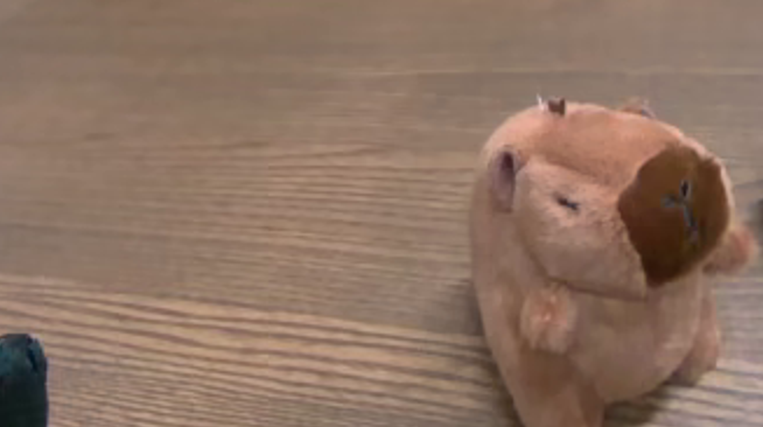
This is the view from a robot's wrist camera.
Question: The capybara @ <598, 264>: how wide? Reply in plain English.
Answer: Maybe 8.9 centimeters.

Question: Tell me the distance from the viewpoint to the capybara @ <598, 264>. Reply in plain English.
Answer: 21.5 centimeters from the camera.

